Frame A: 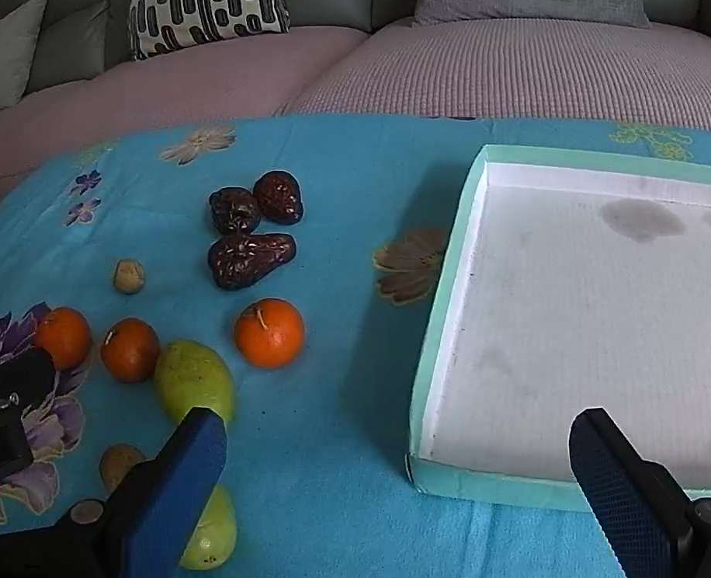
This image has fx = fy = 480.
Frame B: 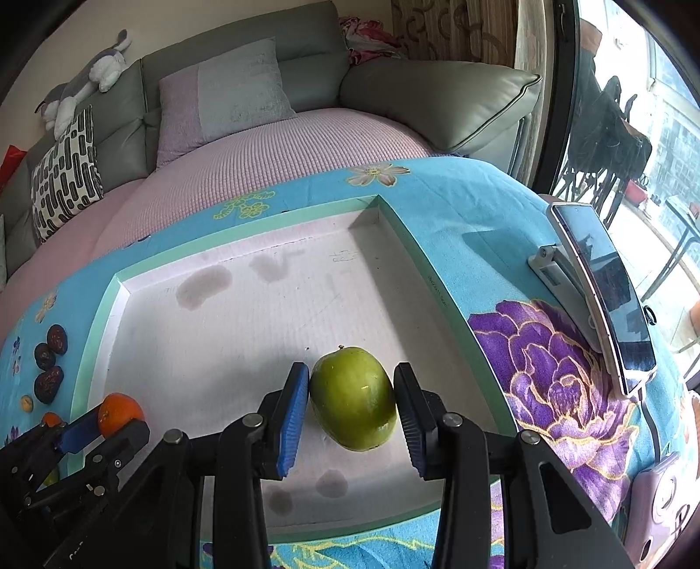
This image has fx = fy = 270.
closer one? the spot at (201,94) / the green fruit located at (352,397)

The green fruit located at (352,397) is closer.

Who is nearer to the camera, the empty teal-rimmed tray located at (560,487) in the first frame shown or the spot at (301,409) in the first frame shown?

The closer one is the empty teal-rimmed tray located at (560,487) in the first frame shown.

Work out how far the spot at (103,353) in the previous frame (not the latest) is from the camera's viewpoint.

The depth is 0.233m.

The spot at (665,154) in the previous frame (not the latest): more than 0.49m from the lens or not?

No

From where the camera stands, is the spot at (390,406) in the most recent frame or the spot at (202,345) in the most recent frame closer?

The spot at (390,406) in the most recent frame is closer.

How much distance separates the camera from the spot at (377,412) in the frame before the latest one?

It's 0.206m away.

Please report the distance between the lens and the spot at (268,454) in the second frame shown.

It's about 0.066m away.

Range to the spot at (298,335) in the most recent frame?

Approximately 0.176m.

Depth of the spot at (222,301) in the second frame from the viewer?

That's 0.202m.

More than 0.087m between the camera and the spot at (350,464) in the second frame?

Yes

